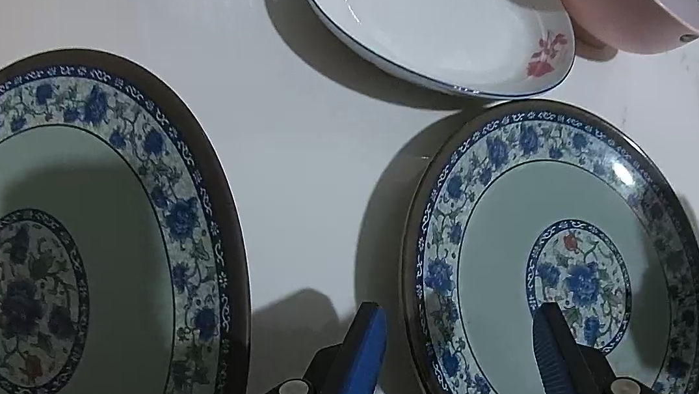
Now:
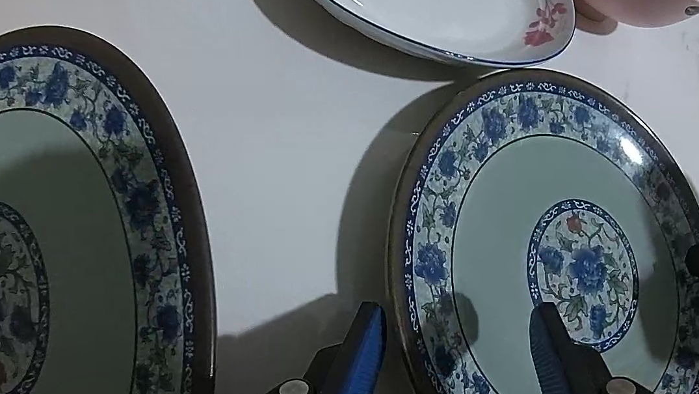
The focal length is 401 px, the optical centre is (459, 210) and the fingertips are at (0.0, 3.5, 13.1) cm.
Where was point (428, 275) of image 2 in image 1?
[436, 286]
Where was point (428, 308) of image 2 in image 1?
[436, 315]
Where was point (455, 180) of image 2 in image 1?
[461, 202]
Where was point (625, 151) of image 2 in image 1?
[620, 174]
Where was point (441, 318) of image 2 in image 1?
[448, 324]
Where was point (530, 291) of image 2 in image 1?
[528, 302]
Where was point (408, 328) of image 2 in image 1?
[418, 333]
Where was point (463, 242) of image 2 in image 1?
[469, 258]
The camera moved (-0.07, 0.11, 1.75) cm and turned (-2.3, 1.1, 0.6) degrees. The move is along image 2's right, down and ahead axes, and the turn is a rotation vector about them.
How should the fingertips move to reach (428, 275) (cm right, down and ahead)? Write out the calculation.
In image 1: (436, 286)
Lens distortion: small
With the camera's turn undone = (436, 286) rotated by (2.3, -1.1, -0.6) degrees = (429, 270)
Disparity in y = 270 - 275 = -5 px, too small to triangulate
Depth ≈ 13.0 cm
Right of the camera = (x - centre x) · depth / focal length = (428 - 459) · 13.0 / 401 = -1.0 cm
Down from the camera = (y - centre y) · depth / focal length = (275 - 210) · 13.0 / 401 = 2.1 cm
Offset = (right, down, depth) - fingertips = (-1.0, 2.1, 13.0) - (0.0, 3.5, 13.1) = (-1.0, -1.4, -0.1) cm
Between the fingers? maybe
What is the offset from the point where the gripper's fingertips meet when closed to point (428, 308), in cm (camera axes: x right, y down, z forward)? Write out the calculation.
In image 1: (436, 315)
Lens distortion: too large to triangulate
Depth ≈ 12.5 cm
Right of the camera = (x - centre x) · depth / focal length = (428 - 459) · 12.5 / 401 = -1.0 cm
Down from the camera = (y - centre y) · depth / focal length = (308 - 210) · 12.5 / 401 = 3.1 cm
Offset = (right, down, depth) - fingertips = (-1.0, 3.1, 12.5) - (0.0, 3.5, 13.1) = (-1.0, -0.4, -0.6) cm
Between the fingers? yes
